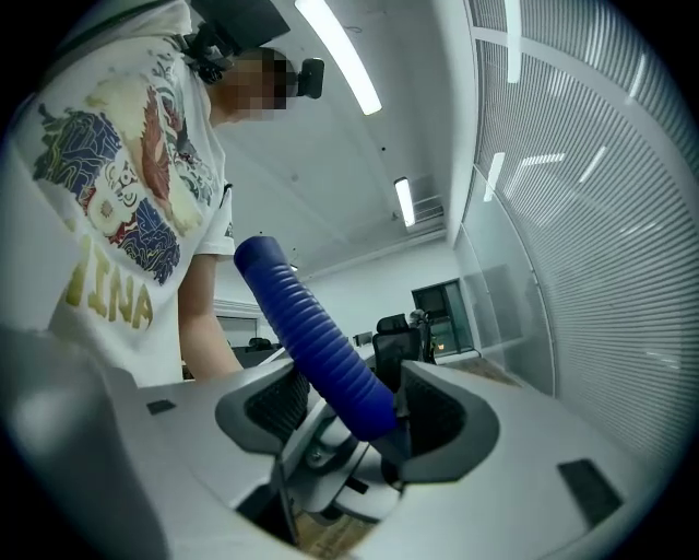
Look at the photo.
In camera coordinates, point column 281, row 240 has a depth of three hundred ninety-nine centimetres.
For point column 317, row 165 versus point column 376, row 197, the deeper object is point column 376, row 197.
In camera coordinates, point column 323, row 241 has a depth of four hundred forty centimetres.
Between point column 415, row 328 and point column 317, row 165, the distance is two hundred seventy-nine centimetres.
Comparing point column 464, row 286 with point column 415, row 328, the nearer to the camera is point column 415, row 328.
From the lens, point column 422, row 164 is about two hundred sixty-eight centimetres away.
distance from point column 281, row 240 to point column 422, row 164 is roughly three hundred sixty-six centimetres
